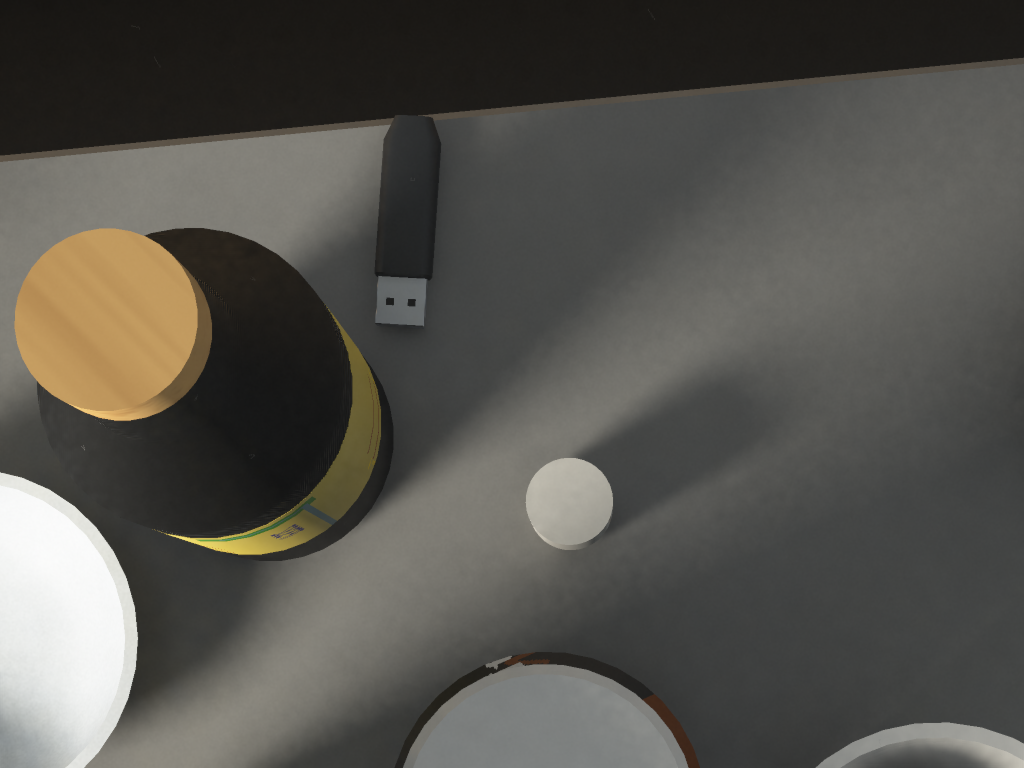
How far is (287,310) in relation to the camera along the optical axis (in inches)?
21.04

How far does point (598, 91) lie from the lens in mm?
1375

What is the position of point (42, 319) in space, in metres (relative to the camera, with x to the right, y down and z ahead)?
(-0.076, -0.010, 0.458)

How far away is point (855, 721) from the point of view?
676 millimetres

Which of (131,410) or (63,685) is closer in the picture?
(131,410)

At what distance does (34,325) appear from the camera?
458mm

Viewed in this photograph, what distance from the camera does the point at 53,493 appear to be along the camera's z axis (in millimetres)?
663

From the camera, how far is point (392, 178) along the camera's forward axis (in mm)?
685

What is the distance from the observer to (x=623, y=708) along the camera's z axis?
22.00 inches

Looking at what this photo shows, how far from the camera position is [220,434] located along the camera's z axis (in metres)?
0.515

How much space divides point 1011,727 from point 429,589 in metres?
0.144

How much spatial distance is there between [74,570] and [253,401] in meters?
0.176

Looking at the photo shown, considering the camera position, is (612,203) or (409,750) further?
(612,203)

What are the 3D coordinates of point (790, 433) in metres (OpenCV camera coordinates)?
(0.068, 0.012, 0.684)

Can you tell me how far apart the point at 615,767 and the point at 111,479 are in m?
0.115

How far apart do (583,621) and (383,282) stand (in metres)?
0.095

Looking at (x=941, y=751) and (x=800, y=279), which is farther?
(x=800, y=279)
